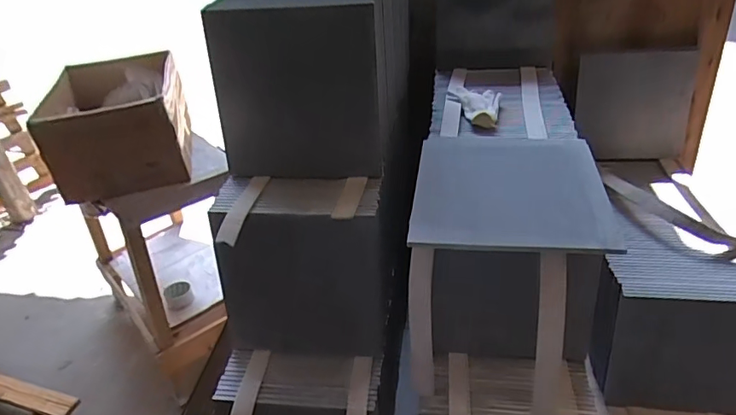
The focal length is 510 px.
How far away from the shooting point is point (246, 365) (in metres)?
0.978

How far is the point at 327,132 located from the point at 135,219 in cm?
61.4

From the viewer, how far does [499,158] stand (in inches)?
37.24

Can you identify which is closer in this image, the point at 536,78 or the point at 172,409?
the point at 536,78

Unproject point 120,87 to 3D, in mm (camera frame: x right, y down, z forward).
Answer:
(-703, -340, 1469)

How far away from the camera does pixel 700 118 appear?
58.32 inches

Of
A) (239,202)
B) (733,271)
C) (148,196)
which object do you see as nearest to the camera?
(239,202)

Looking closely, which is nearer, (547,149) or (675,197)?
(547,149)

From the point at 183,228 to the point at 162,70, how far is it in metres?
0.675

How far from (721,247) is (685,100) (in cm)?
49.3

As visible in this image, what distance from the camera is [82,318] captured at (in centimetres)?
203.2

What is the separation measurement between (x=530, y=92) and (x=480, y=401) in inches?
28.87

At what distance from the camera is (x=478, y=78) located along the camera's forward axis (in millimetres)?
1285

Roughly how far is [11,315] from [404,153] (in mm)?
1873

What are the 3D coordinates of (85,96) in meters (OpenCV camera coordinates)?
(-0.795, -0.311, 1.458)

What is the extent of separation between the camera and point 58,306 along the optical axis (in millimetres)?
2070

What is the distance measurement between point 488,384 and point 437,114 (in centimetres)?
59.3

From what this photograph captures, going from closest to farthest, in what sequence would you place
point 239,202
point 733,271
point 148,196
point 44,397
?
point 239,202 < point 733,271 < point 148,196 < point 44,397

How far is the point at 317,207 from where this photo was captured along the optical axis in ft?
2.979

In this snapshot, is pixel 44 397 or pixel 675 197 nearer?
pixel 675 197

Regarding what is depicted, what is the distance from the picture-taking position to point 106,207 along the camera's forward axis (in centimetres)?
125.3

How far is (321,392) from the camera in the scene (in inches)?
36.86

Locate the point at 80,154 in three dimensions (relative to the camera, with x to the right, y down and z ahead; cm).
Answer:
(-67.1, -12.4, 120.7)
